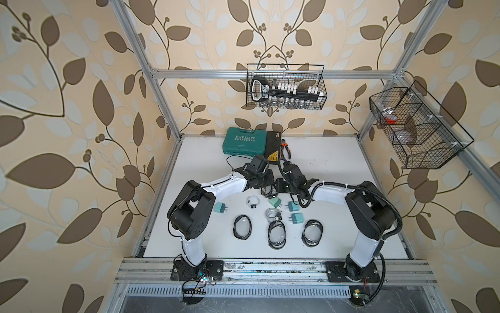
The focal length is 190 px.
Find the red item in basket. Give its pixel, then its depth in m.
(388, 120), 0.827 m
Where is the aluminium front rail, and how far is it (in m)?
(276, 270), 0.769 m
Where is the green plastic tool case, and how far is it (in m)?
(237, 140), 1.142 m
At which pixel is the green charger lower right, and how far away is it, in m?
(297, 218), 0.875 m
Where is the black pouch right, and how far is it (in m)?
(311, 235), 0.834 m
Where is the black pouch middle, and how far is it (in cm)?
(277, 228), 86.2 cm
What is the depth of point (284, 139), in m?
1.21
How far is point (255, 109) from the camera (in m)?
1.11
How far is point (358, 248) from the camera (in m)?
0.60
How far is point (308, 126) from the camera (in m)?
1.21
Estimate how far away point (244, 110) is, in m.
1.11
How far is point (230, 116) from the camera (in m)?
1.16
